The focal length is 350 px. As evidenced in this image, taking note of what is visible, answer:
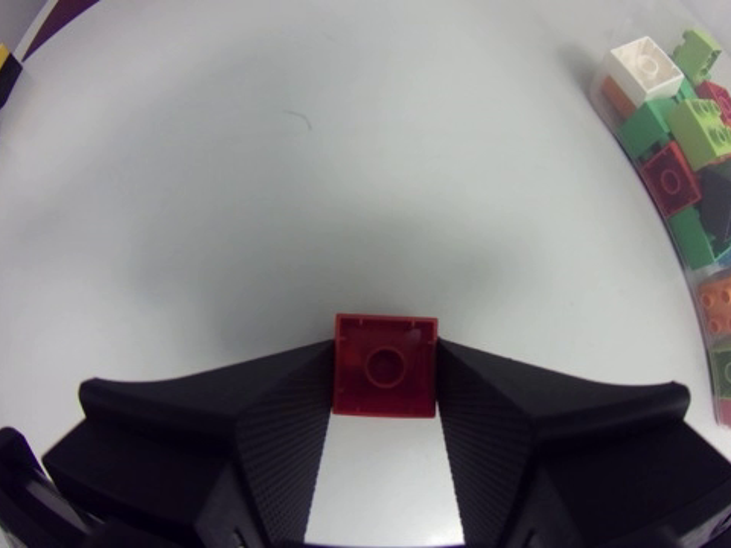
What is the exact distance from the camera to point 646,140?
0.123 m

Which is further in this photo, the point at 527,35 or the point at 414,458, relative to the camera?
the point at 527,35

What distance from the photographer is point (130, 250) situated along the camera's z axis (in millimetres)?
138

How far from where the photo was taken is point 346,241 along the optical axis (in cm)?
13.6

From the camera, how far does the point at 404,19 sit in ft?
0.549

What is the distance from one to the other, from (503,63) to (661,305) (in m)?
0.157

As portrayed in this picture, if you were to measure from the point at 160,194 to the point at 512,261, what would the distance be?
16.3cm

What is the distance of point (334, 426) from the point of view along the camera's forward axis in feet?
0.394

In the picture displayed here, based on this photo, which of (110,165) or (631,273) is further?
(110,165)

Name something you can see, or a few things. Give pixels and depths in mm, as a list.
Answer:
- white table (299, 183): 142 mm
- dark red duplo brick (386, 366): 97 mm

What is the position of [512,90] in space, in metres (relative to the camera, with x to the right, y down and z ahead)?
(0.076, -0.097, 0.152)

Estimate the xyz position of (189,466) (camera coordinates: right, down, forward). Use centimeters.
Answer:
(-2.3, 2.5, 3.5)

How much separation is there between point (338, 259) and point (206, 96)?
12.1 cm

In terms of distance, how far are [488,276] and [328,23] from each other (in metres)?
0.171

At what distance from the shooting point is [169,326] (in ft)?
0.426

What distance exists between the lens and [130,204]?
0.144 m

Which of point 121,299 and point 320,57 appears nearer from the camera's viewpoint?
point 121,299

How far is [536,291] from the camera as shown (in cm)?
12.9
